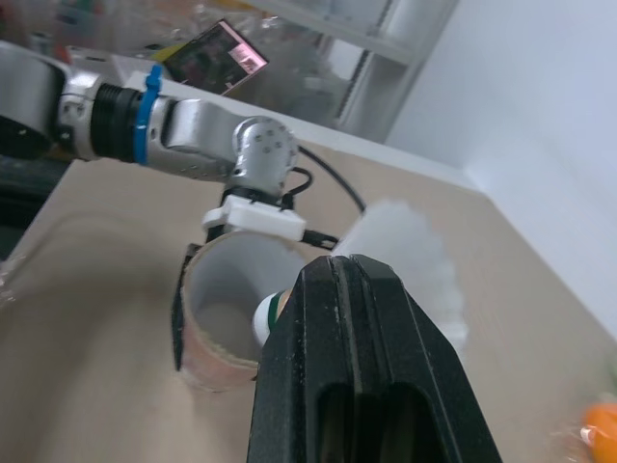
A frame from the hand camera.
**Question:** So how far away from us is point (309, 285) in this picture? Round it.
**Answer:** 7 cm, roughly.

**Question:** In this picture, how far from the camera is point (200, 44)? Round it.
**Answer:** 101 cm, roughly.

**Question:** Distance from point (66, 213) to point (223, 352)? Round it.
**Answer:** Roughly 27 cm.

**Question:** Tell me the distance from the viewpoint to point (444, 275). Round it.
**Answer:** 13 cm.

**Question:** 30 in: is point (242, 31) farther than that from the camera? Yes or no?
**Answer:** yes

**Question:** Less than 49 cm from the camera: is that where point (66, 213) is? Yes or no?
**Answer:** yes

